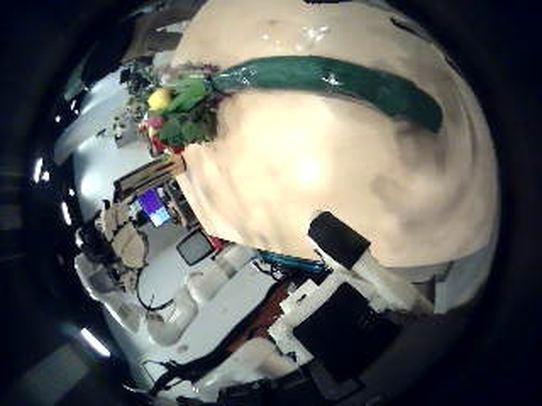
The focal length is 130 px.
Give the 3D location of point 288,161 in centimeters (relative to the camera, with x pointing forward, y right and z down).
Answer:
(19.7, 3.5, -6.0)

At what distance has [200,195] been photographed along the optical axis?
0.54m

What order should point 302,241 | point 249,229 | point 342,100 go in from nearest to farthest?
point 342,100 < point 302,241 < point 249,229

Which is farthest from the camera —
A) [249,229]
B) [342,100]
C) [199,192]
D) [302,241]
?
[199,192]

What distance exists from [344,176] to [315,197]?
0.06 m

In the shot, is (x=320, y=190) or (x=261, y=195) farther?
(x=261, y=195)

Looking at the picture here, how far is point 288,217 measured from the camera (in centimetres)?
25.2

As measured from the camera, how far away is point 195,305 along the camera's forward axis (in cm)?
36.3

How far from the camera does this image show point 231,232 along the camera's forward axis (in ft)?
1.67

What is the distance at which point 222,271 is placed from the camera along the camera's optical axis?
0.45 m

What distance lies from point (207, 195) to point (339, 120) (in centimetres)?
48.9

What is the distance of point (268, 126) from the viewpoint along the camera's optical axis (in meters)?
0.19

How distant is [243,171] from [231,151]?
5.3cm

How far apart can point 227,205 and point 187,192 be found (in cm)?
45.5

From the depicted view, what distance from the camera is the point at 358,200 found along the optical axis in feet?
0.49

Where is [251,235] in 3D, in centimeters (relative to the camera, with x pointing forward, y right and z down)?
(40.0, -4.7, 11.4)

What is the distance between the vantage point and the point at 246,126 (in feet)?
0.69

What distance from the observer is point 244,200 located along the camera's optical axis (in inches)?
12.83

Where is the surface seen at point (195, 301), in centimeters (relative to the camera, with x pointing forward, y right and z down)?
(36.7, -26.9, 38.8)

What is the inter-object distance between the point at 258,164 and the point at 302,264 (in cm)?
34.6

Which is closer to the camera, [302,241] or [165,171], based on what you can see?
[302,241]

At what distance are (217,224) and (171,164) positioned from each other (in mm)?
325

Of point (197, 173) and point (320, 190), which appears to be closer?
point (320, 190)
